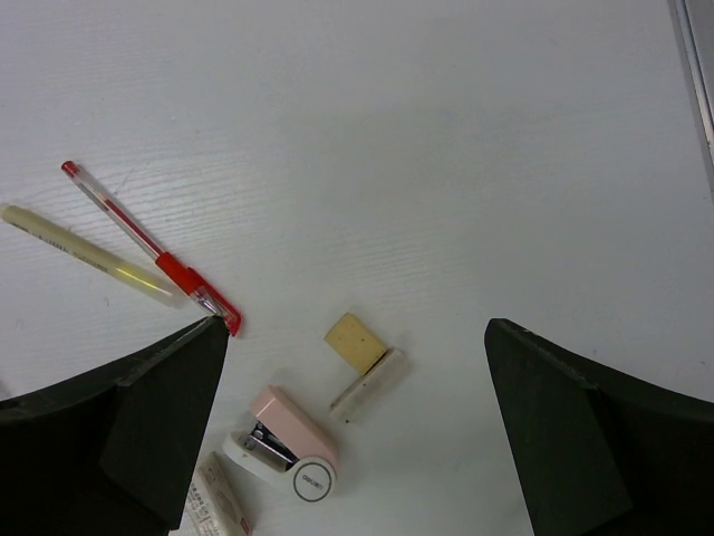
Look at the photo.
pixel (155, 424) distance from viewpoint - 10.0cm.
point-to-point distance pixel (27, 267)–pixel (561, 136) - 34.5cm.
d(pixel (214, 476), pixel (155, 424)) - 16.9cm.
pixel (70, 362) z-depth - 25.9cm.
